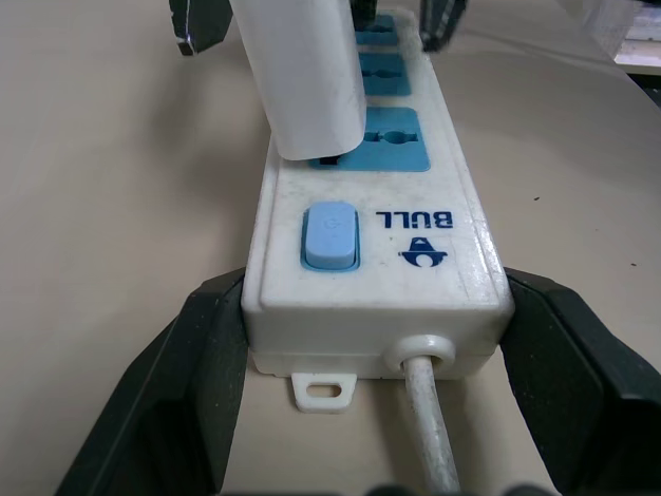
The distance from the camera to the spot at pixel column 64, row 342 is 4.2 in.
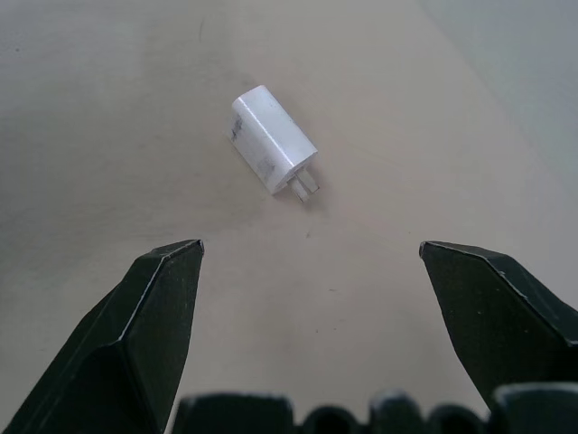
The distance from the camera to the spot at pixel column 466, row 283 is 3.1 in.
